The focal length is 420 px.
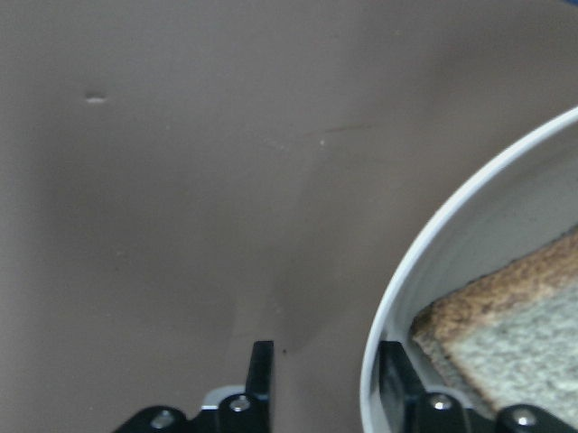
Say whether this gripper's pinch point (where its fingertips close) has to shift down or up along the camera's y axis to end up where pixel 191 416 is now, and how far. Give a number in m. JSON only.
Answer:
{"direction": "down", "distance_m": 0.028}

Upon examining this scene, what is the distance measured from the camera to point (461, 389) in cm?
15.3

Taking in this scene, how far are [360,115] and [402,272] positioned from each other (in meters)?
0.060

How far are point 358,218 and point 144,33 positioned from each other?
9.5 cm

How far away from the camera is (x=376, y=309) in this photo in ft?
0.548

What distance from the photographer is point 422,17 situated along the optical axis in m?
0.133

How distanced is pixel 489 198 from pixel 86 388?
0.580 ft

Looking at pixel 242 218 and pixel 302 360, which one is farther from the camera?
pixel 302 360

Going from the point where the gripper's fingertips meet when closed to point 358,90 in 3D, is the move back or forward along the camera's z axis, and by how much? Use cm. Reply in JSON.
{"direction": "back", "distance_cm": 2.0}

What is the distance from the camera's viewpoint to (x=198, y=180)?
0.148 meters

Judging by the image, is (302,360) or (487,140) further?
(302,360)

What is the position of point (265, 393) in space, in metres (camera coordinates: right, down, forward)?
(-0.007, 0.051, 0.121)

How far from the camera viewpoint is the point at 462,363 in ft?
0.477

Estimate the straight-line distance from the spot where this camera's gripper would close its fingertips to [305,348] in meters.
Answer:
0.014

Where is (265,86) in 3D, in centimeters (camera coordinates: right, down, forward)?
(-0.9, -4.4, 13.9)

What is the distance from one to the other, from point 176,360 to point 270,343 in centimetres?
4.2

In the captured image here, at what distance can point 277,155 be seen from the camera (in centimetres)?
14.6

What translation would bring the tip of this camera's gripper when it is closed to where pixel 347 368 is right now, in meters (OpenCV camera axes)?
(0.011, 0.006, 0.015)

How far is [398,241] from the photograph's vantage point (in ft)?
0.517

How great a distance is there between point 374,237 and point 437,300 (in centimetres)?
3.3

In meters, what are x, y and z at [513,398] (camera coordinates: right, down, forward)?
(0.078, 0.063, 0.146)

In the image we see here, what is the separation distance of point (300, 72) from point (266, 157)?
1.19 inches

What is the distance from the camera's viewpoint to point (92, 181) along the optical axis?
147 mm

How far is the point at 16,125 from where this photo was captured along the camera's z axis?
0.140m
